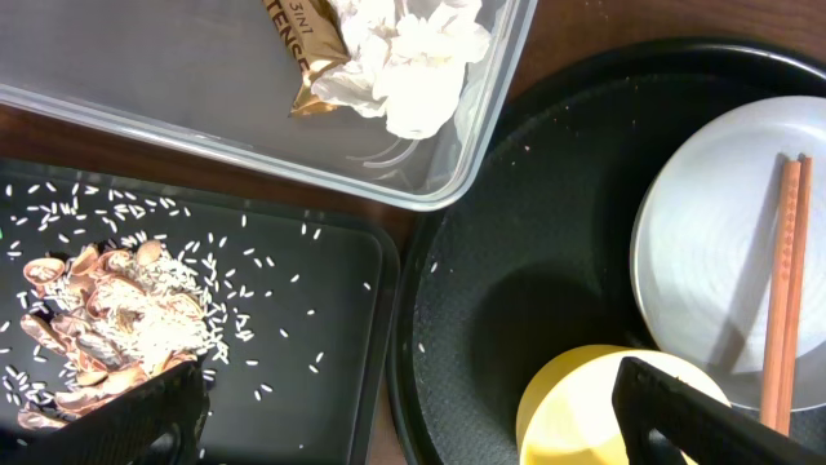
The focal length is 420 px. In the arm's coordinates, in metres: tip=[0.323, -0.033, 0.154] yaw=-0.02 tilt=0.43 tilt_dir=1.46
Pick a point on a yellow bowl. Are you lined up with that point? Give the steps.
Yellow bowl: at (569, 433)
Spot straight below the gripper: (401, 283)
Gap right in the image ≈ 0.107 m
Gap up in the image ≈ -0.096 m
Image right, in the arm's axes = (cos(yaw), sin(yaw)) = (cos(-0.02), sin(-0.02)) = (1.000, -0.020)
Image up, in the arm's axes = (-sin(yaw), cos(yaw)) = (0.020, 1.000)
Move = gap right × image right + gap up × image up = 0.107 × (1.000, -0.020) + (-0.096) × (0.020, 1.000) = (0.105, -0.098) m
Target = tip + move = (0.323, -0.033) + (0.105, -0.098) = (0.428, -0.131) m
Length of the move = √(0.105² + (-0.098)²) = 0.144 m
Lined up (within 0.02 m)? 0.144 ≥ 0.02, so no
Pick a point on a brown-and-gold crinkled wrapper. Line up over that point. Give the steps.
Brown-and-gold crinkled wrapper: at (311, 47)
Spot straight below the gripper: (401, 283)
Gap right in the image ≈ -0.047 m
Gap up in the image ≈ 0.125 m
Image right, in the arm's axes = (cos(yaw), sin(yaw)) = (cos(-0.02), sin(-0.02)) = (1.000, -0.020)
Image up, in the arm's axes = (-sin(yaw), cos(yaw)) = (0.020, 1.000)
Move = gap right × image right + gap up × image up = -0.047 × (1.000, -0.020) + 0.125 × (0.020, 1.000) = (-0.044, 0.126) m
Target = tip + move = (0.323, -0.033) + (-0.044, 0.126) = (0.279, 0.093) m
Length of the move = √((-0.044)² + 0.126²) = 0.133 m
Already lined up (within 0.02 m)? 0.133 ≥ 0.02, so no
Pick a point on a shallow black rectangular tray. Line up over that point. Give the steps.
Shallow black rectangular tray: at (307, 425)
Spot straight below the gripper: (401, 283)
Gap right in the image ≈ -0.057 m
Gap up in the image ≈ -0.089 m
Image right, in the arm's axes = (cos(yaw), sin(yaw)) = (cos(-0.02), sin(-0.02)) = (1.000, -0.020)
Image up, in the arm's axes = (-sin(yaw), cos(yaw)) = (0.020, 1.000)
Move = gap right × image right + gap up × image up = -0.057 × (1.000, -0.020) + (-0.089) × (0.020, 1.000) = (-0.059, -0.088) m
Target = tip + move = (0.323, -0.033) + (-0.059, -0.088) = (0.264, -0.121) m
Length of the move = √((-0.059)² + (-0.088)²) = 0.106 m
Already lined up (within 0.02 m)? 0.106 ≥ 0.02, so no
